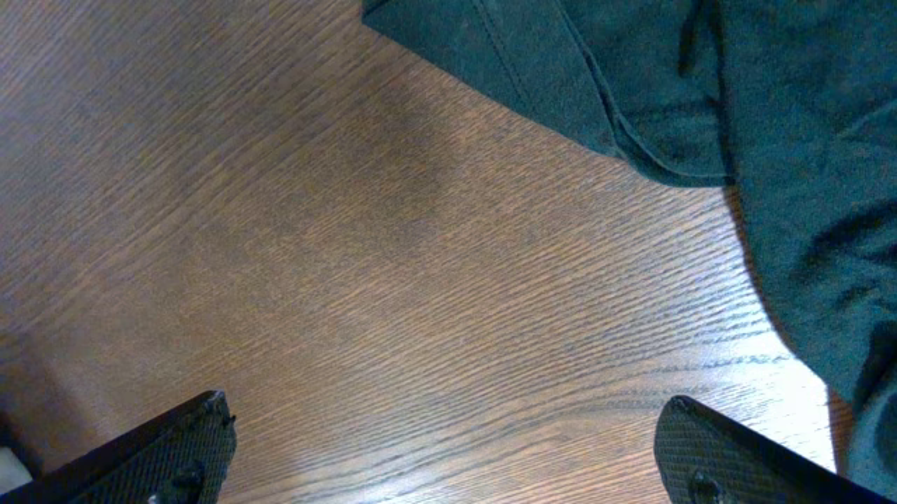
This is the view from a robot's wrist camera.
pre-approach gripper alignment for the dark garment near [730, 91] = right 0.09 metres; up 0.06 metres
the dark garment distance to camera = 0.15 metres
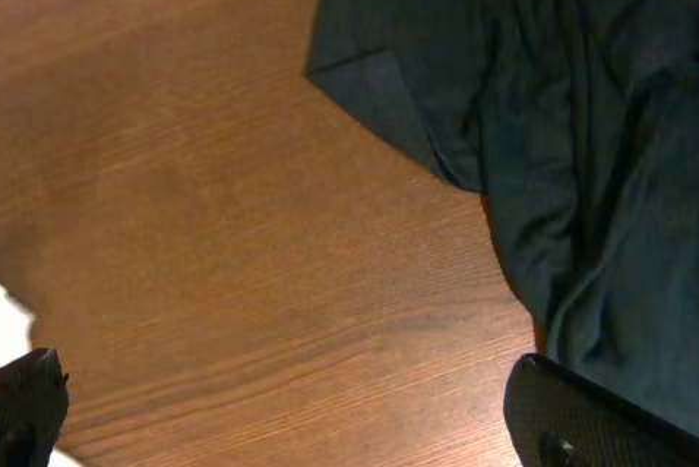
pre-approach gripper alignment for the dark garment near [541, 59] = right 0.17 metres; up 0.03 metres
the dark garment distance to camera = 0.32 metres
